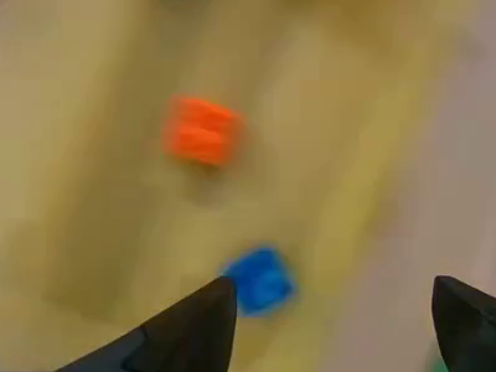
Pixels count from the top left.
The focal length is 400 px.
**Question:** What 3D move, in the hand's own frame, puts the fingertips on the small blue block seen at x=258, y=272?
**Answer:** 35 mm left; 46 mm down; 108 mm forward

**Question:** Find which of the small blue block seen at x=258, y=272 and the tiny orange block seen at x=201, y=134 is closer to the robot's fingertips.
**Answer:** small blue block

